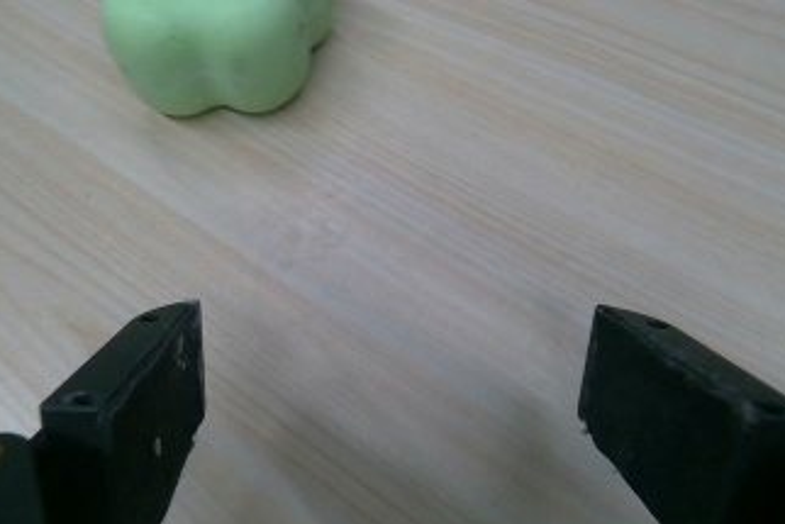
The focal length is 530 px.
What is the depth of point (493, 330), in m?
0.122
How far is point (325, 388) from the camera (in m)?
0.121
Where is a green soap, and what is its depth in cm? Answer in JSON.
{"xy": [218, 47], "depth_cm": 12.6}
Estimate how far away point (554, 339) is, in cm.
12.0
